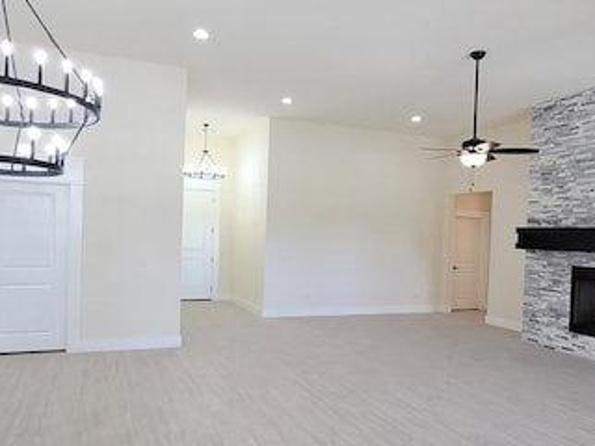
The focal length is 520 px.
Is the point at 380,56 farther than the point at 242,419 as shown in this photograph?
Yes

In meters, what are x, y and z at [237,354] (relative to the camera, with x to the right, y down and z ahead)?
(-0.71, 1.55, 6.07)

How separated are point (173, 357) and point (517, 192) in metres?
6.00

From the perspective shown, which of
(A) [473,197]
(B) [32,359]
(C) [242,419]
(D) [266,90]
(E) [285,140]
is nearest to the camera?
(C) [242,419]

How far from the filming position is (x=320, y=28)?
490 centimetres

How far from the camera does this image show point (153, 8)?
4.59 metres

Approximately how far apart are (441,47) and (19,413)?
4964 millimetres

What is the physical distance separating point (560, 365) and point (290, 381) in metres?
3.29

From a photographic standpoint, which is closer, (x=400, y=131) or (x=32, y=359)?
(x=32, y=359)

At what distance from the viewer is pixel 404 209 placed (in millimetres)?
9739

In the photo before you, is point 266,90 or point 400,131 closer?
point 266,90

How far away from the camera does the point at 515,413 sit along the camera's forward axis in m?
4.24

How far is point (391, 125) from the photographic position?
30.0ft

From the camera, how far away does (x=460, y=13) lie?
4.48 meters

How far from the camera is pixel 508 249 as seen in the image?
28.3 feet

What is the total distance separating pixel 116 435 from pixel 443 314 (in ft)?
23.8

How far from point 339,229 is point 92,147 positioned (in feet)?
15.2

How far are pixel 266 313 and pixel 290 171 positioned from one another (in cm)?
243

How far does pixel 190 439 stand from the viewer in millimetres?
3517

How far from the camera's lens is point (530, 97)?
6947mm

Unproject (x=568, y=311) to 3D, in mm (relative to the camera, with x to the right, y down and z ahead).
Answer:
(3502, 1153, 6715)

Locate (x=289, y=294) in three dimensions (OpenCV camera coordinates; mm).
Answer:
(-147, 1241, 8899)

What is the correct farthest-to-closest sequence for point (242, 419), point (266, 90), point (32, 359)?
point (266, 90) > point (32, 359) > point (242, 419)
